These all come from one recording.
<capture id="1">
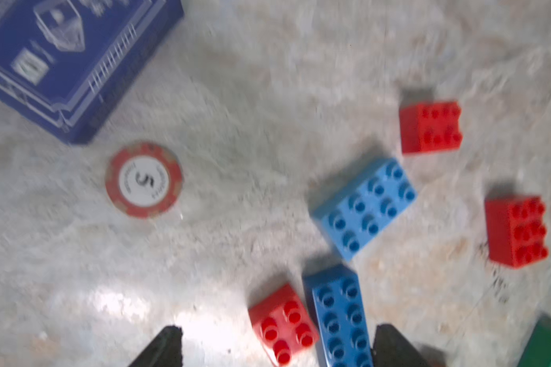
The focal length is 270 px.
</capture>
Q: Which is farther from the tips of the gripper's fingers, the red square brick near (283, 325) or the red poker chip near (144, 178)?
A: The red poker chip.
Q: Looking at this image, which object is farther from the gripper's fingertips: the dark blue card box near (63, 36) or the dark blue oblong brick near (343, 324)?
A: The dark blue card box.
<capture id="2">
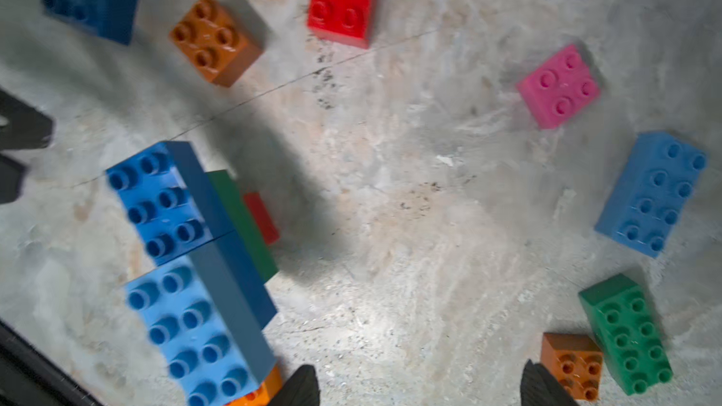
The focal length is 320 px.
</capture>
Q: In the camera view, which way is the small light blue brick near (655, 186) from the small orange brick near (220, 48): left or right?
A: Right.
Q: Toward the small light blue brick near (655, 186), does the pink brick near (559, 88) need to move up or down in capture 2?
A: Down.
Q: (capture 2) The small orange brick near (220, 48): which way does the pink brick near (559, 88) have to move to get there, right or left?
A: Left.
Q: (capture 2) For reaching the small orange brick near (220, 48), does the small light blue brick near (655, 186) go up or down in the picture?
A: Up.
